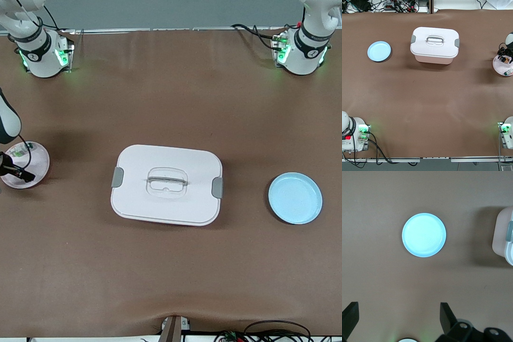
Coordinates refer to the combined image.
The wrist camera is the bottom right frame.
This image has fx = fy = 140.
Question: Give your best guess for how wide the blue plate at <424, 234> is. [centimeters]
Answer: 18.4 cm.

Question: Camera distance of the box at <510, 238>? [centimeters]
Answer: 44.0 cm.

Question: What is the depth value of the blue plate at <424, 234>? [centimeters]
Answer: 59.4 cm.

